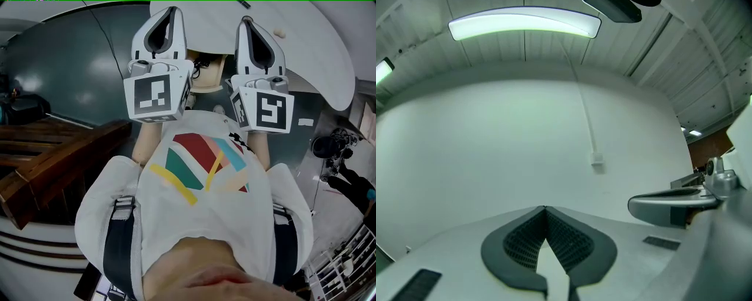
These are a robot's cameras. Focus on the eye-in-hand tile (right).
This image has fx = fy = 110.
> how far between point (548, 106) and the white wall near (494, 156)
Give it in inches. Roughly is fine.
around 24 inches
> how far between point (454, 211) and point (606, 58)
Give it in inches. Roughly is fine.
around 90 inches
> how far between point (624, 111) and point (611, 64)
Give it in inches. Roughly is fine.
around 32 inches
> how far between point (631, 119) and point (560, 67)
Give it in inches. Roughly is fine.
around 40 inches
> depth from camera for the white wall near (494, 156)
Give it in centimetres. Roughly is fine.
around 68 centimetres
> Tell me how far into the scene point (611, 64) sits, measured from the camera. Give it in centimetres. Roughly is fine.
around 134 centimetres
